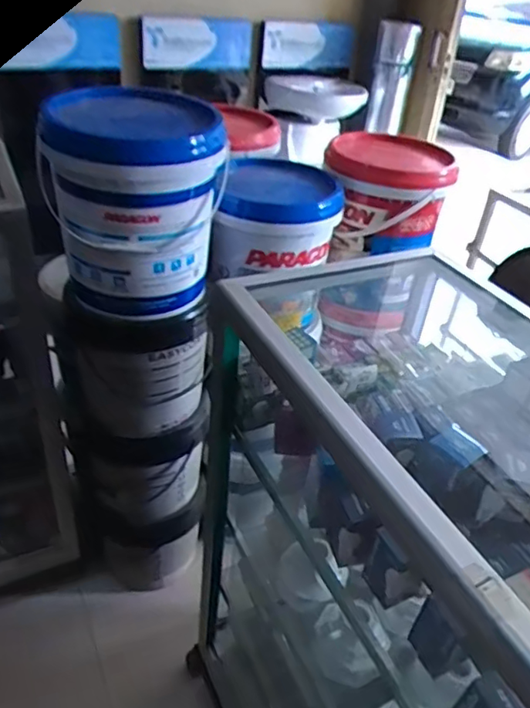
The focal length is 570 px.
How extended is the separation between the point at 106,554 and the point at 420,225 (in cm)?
118.2

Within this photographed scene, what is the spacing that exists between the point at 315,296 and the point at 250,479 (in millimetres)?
503

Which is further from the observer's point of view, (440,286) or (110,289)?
(440,286)

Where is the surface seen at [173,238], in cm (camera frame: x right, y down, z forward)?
(-15.9, -20.2, 99.4)

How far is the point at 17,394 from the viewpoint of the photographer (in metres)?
1.434

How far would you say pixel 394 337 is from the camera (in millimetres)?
1021

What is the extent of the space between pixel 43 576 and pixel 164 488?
487mm

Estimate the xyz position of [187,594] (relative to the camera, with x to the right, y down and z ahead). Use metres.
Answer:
(-0.229, 0.704, 1.673)

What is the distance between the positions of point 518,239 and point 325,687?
4.985ft

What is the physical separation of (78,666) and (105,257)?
3.158 feet

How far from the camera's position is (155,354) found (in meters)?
1.123

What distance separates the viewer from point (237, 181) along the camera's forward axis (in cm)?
129.2

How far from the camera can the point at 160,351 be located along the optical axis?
1.125m

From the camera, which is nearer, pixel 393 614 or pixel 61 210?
pixel 393 614

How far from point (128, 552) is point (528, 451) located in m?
1.223

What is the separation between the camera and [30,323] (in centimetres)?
123.7

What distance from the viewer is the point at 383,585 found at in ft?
2.224

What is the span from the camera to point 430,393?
76.5 centimetres

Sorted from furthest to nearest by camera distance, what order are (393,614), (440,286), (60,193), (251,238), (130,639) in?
(440,286), (130,639), (251,238), (60,193), (393,614)

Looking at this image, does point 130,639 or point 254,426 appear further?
point 130,639

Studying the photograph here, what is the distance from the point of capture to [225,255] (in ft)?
4.125

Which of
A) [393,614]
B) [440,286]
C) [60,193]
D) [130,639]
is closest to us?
[393,614]

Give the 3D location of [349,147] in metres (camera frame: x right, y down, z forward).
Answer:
(0.208, -0.510, 1.407)
